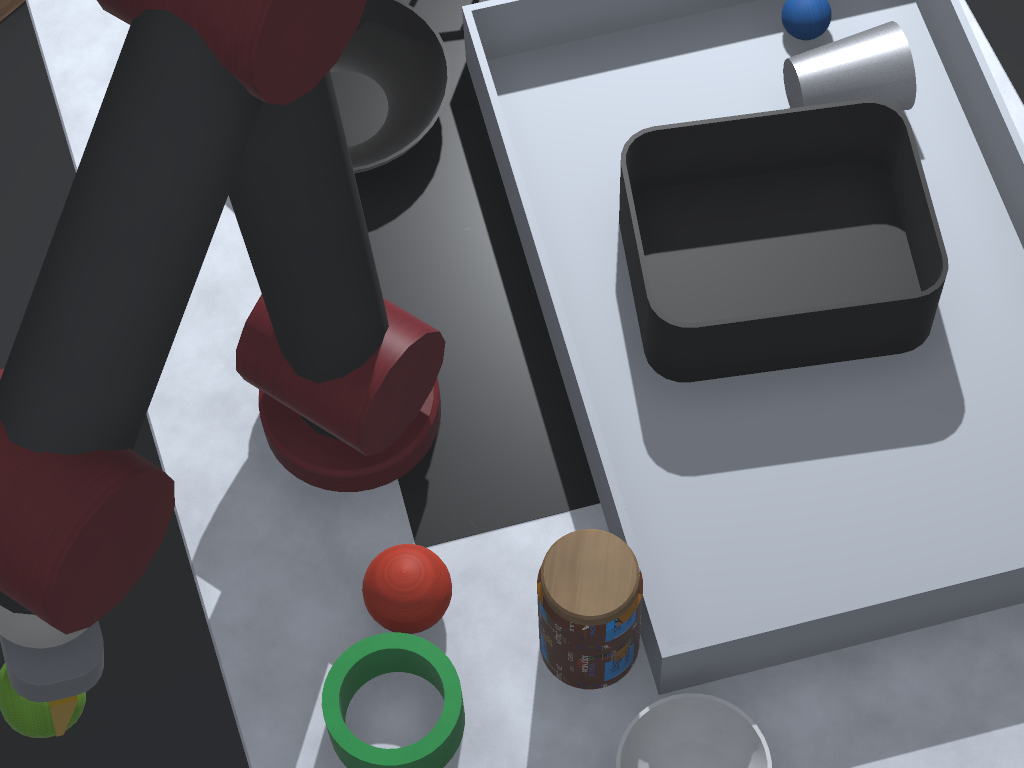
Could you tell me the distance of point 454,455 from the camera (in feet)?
5.53

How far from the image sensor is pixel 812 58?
1.78 metres

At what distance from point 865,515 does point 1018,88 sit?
1.49 m

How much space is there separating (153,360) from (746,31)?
0.83 meters

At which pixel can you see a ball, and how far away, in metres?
(806, 18), 1.831 metres

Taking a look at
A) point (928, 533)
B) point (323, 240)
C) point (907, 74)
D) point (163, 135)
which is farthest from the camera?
point (907, 74)

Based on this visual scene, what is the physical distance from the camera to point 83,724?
257.4cm

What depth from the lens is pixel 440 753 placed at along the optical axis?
5.047 ft

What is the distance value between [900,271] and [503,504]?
38.0 centimetres

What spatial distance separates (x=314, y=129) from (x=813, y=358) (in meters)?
0.56

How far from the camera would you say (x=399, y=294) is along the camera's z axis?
175.8 cm

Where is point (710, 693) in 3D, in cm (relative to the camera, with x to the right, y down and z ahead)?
(14.6, 22.8, 158.8)

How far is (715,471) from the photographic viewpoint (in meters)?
1.67

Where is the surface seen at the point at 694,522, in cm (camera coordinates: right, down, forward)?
(14.0, 10.6, 165.0)

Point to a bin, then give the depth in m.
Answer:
(779, 240), 1.765 m

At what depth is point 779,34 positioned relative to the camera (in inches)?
73.58

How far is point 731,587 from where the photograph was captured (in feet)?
5.33

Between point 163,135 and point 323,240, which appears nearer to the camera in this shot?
point 163,135

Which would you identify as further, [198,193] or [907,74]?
[907,74]
